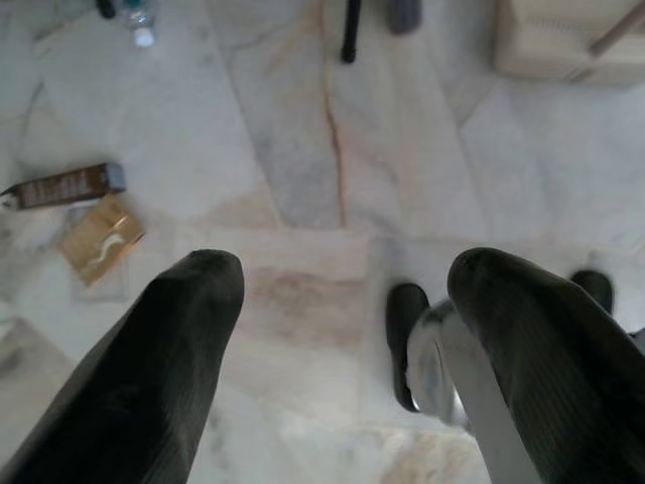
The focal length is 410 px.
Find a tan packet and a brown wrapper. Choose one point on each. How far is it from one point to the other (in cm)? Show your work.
Tan packet: pixel (102, 237), depth ≈ 68.2 cm
Brown wrapper: pixel (67, 186), depth ≈ 67.6 cm
Offset across the image ≈ 10.2 cm
Depth offset = 68.2 - 67.6 = 0.6 cm
Distance = sqrt(offset across the image^2 + depth offset^2) = sqrt(10.2^2 + 0.6^2) = 10.2 cm
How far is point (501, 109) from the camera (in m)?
0.652
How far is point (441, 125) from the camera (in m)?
0.659
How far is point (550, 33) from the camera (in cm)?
56.6
